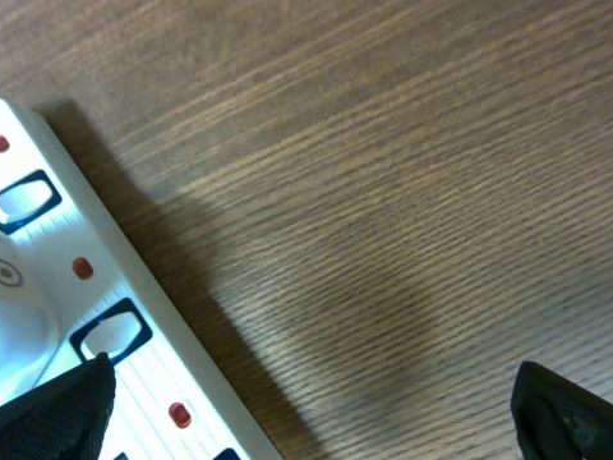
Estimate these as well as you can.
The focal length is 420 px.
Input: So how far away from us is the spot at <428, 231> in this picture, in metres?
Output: 0.130 meters
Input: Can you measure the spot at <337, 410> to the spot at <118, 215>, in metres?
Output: 0.103 meters
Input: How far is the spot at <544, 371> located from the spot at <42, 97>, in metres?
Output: 0.190 meters
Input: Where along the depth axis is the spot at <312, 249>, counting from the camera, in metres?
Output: 0.137 meters
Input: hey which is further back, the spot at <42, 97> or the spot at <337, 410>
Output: the spot at <42, 97>
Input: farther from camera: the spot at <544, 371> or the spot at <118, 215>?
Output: the spot at <118, 215>
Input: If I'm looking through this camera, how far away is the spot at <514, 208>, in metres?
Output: 0.126 meters
